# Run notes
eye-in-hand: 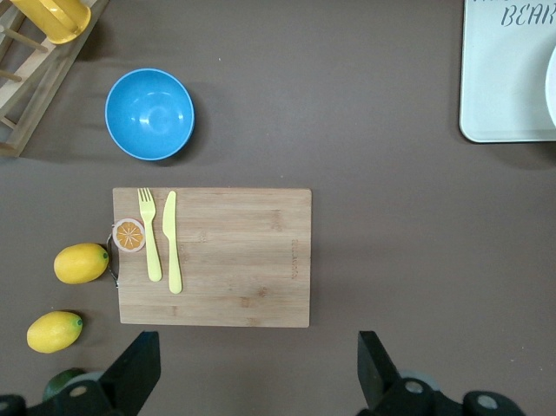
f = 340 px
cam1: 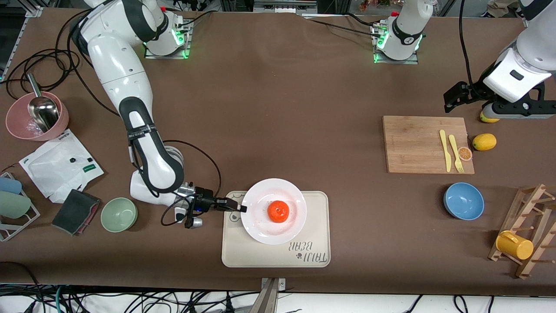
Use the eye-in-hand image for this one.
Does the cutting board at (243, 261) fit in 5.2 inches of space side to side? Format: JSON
{"value": false}
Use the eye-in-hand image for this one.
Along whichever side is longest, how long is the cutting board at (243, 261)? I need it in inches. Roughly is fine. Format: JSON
{"value_in": 13}
